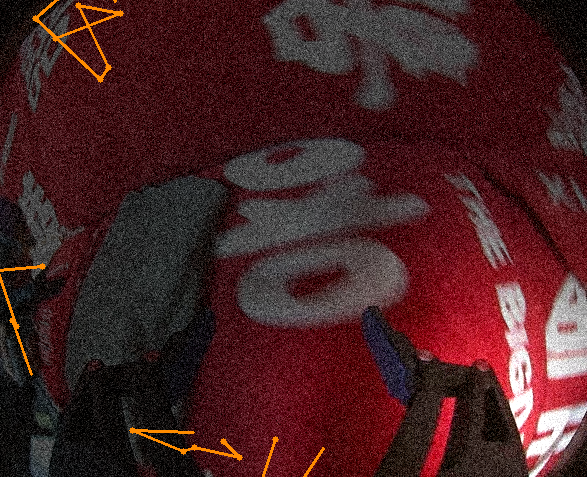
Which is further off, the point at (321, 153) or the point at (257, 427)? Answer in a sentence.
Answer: When the point at (321, 153) and the point at (257, 427) are compared by camera distance, the farther is the point at (321, 153).
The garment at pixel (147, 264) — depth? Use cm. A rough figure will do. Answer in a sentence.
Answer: From where the picture was taken, the garment at pixel (147, 264) is about 20 cm away.
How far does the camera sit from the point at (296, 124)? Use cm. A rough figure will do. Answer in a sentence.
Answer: The camera sees the point at (296, 124) at a depth of 20 cm.
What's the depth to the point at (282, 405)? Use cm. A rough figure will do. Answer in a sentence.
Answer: The point at (282, 405) is at a depth of 11 cm.
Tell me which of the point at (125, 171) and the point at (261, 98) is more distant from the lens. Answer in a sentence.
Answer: Of the point at (125, 171) and the point at (261, 98), the one with the larger depth is the point at (125, 171).
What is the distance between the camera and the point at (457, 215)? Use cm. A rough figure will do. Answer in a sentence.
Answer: Judging by eye, the point at (457, 215) is 14 cm from the camera.
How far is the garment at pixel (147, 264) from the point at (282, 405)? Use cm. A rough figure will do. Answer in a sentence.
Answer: The distance from the garment at pixel (147, 264) to the point at (282, 405) is 19 cm.
